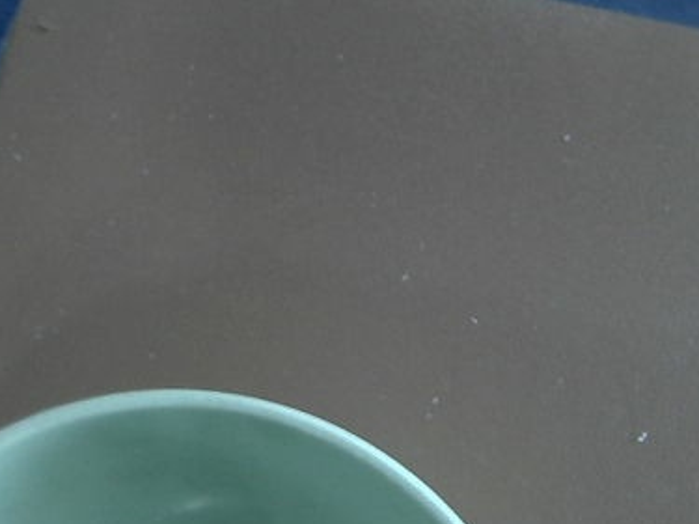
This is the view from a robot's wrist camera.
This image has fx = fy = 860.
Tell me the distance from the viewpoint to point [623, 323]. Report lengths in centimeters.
Estimated at 20.2 cm.
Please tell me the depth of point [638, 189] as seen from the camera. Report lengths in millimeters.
About 205 mm from the camera.
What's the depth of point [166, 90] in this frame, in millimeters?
Looks like 214 mm.
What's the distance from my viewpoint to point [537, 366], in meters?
It's roughly 0.202 m from the lens.
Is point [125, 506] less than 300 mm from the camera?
yes
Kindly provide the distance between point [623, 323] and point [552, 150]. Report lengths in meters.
I'd say 0.045 m.
